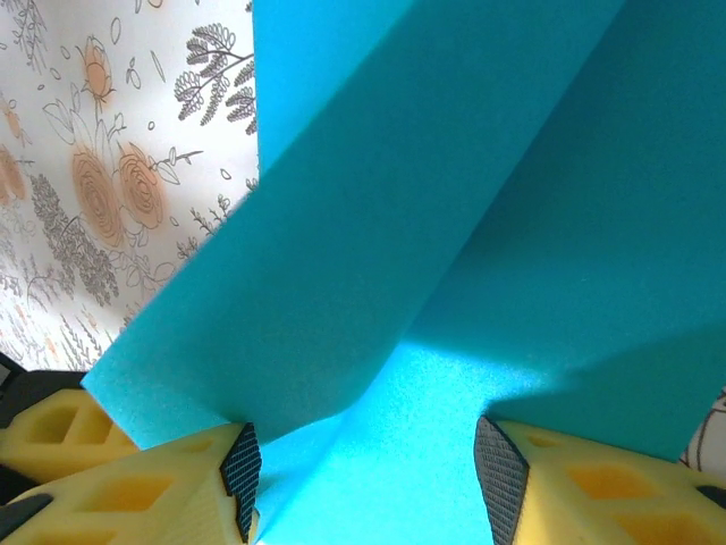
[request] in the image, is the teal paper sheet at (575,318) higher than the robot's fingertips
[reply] Yes.
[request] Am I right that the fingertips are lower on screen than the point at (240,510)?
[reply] No.
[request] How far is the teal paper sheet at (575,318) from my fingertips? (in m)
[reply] 0.048 m.
